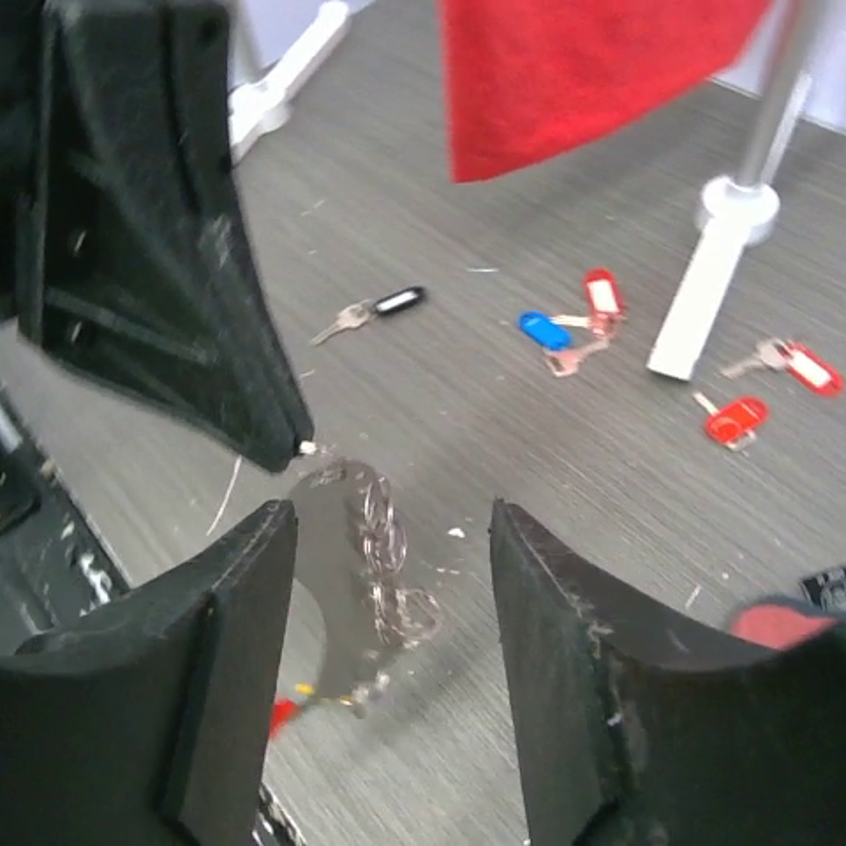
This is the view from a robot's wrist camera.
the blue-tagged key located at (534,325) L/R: right
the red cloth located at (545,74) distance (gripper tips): 0.38 m
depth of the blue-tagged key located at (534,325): 0.55 m
